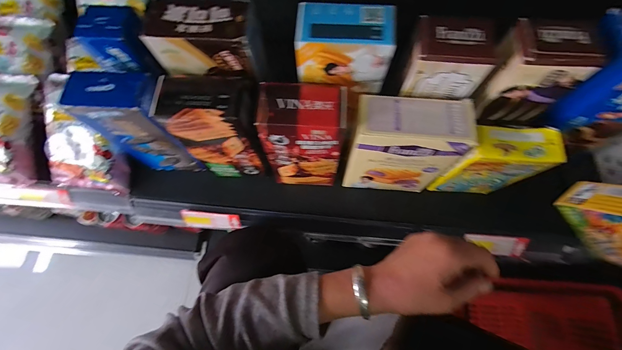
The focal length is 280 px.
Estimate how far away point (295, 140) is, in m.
0.338
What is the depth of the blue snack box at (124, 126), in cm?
38.4
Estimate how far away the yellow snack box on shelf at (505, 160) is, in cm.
37.2
